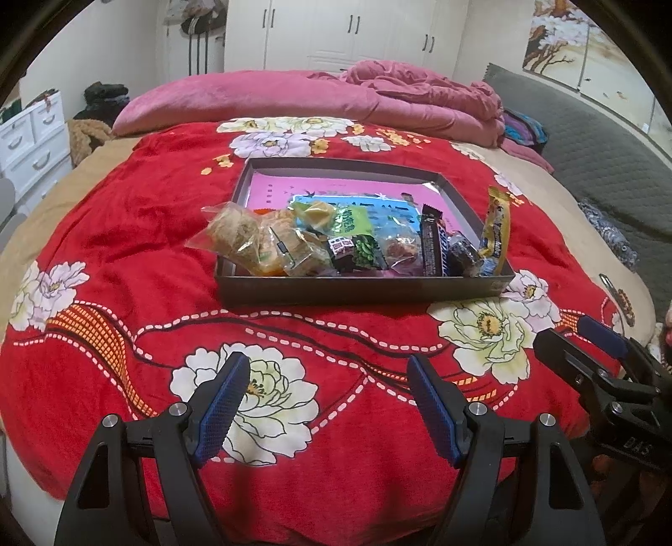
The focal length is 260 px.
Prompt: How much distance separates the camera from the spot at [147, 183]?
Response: 0.300 m

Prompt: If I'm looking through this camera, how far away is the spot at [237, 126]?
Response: 0.466 m

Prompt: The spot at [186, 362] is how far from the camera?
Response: 0.158 m

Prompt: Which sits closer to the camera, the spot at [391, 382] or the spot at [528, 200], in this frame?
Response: the spot at [391, 382]

